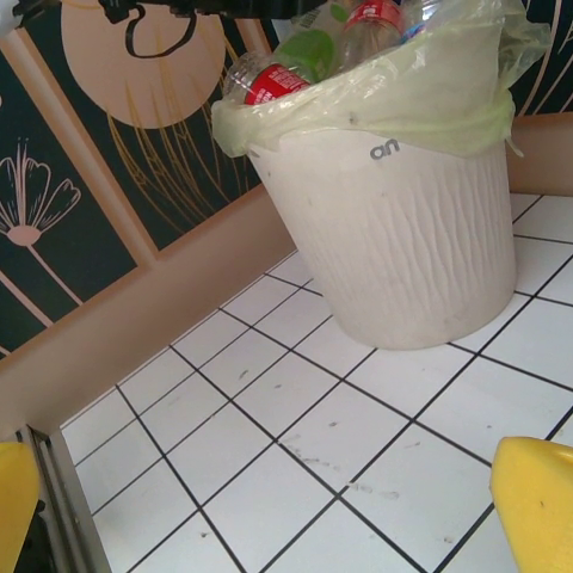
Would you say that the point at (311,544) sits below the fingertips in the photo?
yes
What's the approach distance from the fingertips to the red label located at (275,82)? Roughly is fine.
41 cm
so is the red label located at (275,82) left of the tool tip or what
no
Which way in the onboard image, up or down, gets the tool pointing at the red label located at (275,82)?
up
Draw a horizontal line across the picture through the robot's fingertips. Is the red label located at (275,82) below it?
no
